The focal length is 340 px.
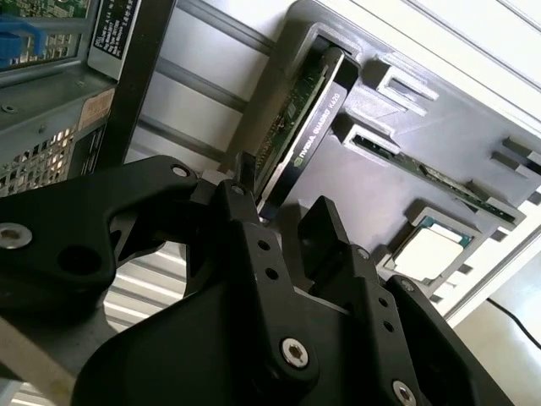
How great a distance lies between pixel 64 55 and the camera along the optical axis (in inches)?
6.38

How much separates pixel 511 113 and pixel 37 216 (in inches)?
10.67

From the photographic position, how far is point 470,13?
7.71 inches

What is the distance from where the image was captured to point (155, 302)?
11.98 inches

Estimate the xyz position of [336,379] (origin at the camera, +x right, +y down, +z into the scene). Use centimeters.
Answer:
(1.4, 3.7, 6.9)

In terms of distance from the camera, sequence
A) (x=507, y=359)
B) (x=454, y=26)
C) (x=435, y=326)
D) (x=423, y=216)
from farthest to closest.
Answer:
(x=507, y=359), (x=423, y=216), (x=454, y=26), (x=435, y=326)

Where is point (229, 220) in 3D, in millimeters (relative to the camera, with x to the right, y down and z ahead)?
(-12, 5, 98)

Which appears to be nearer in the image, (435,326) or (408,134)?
(435,326)

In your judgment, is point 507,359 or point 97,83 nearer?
point 97,83

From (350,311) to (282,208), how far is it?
158mm

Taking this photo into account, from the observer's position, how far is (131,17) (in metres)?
0.177

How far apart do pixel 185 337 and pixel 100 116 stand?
6.47 inches

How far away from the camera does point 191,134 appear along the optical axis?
228 mm

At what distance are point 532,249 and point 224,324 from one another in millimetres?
316

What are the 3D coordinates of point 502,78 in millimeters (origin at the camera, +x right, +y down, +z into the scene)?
(150, -80, 214)

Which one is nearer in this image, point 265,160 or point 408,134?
point 265,160

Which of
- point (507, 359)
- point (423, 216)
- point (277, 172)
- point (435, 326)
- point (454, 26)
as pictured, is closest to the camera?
point (435, 326)

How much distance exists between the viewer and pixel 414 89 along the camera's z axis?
18.7 centimetres

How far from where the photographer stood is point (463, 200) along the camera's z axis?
0.218 metres

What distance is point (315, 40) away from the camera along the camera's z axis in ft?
0.533

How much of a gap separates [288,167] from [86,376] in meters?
0.118

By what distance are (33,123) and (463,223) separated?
276 mm

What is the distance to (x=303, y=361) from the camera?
6.1 centimetres
